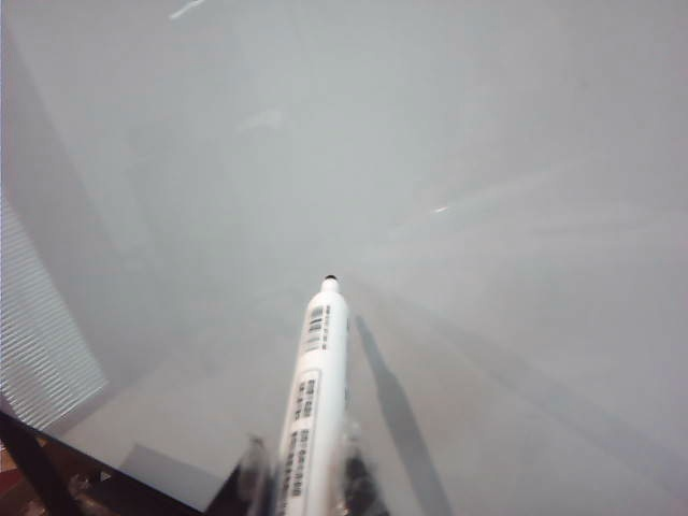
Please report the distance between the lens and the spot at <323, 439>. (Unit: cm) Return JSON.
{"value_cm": 10.4}
